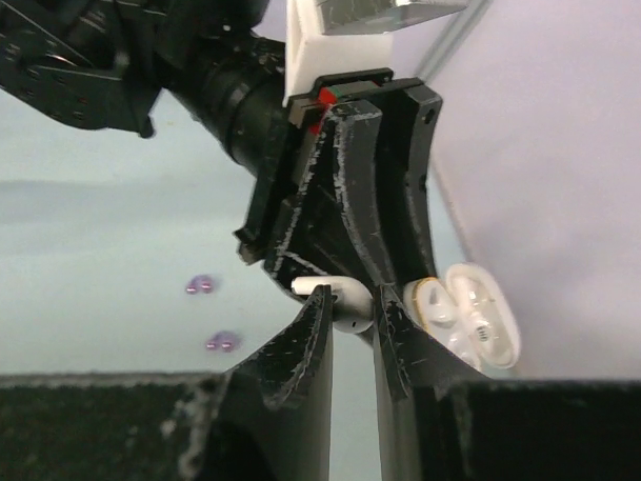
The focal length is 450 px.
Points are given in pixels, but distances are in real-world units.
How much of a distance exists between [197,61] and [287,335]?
0.573 ft

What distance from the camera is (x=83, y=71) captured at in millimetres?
227

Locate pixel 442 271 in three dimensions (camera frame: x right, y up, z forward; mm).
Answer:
(201, -50, 732)

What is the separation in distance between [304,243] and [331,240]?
0.047 ft

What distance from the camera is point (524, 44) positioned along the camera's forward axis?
676mm

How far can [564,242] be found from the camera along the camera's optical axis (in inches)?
24.48

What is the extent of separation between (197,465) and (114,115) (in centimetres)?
24.9

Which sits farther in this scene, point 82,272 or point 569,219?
point 569,219

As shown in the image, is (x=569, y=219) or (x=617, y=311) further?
(x=569, y=219)

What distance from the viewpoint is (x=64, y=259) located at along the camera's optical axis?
0.529m

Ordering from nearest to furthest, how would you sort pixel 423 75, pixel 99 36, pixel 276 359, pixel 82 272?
pixel 276 359 < pixel 99 36 < pixel 82 272 < pixel 423 75

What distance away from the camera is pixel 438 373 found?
0.251 ft

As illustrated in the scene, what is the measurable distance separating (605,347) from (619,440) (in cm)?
66.1

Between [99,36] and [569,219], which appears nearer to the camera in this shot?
[99,36]

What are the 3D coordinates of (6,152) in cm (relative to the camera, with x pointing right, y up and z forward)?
(-37.2, 10.5, 56.6)

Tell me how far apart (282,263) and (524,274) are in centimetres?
57.8

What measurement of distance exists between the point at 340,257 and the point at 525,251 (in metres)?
0.570

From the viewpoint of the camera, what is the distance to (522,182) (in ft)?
2.257

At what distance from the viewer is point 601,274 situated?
57.3 cm

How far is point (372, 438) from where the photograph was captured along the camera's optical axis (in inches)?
21.80

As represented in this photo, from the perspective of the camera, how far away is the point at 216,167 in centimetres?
66.5

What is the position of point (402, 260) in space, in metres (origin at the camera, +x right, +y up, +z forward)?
(0.041, -0.010, 0.222)

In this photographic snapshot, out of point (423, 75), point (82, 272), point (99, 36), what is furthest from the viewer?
point (423, 75)
